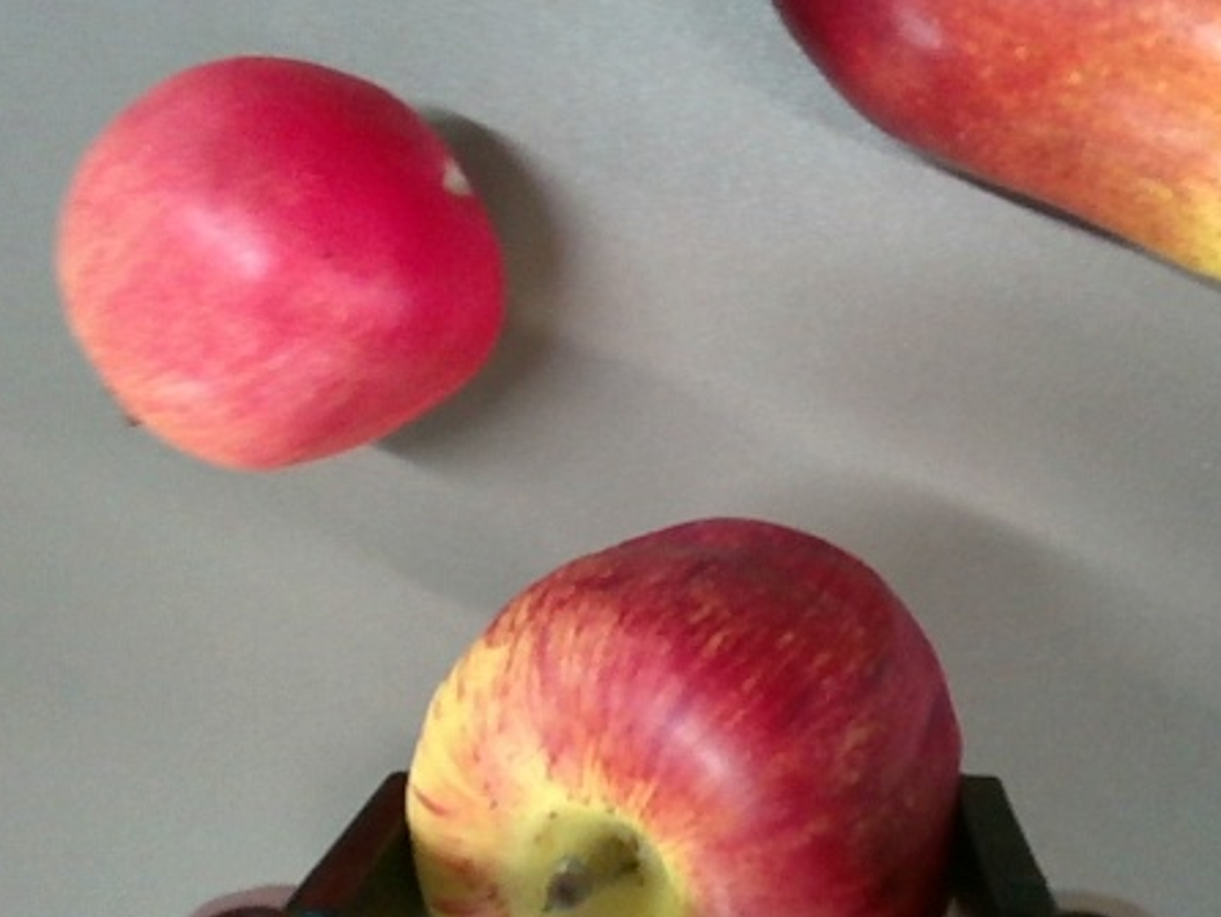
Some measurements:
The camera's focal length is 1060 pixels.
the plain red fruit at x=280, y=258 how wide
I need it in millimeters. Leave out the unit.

74

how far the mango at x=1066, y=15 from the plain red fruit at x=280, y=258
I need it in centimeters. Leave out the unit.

13.2

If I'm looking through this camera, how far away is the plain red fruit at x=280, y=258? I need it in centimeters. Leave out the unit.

17.8

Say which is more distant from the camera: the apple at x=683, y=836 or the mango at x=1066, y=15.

mango

